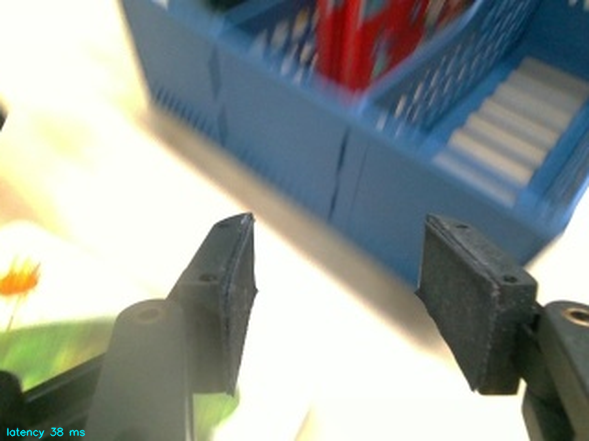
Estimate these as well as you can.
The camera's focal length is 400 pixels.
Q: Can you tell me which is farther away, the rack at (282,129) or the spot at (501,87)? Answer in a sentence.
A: Of the rack at (282,129) and the spot at (501,87), the more distant from the viewpoint is the spot at (501,87).
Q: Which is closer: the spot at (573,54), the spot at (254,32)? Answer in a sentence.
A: In the comparison between the spot at (573,54) and the spot at (254,32), the closer to the camera is the spot at (254,32).
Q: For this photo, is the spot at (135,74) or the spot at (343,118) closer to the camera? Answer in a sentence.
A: The spot at (135,74) and the spot at (343,118) differ in depth, and the closer of them is the spot at (343,118).
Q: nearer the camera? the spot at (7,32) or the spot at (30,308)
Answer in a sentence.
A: Looking at the spot at (7,32) and the spot at (30,308), what sits nearer the lens is the spot at (30,308).
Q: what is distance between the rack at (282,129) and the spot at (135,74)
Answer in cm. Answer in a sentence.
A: The vector from the rack at (282,129) to the spot at (135,74) has a length of 17.9 cm.
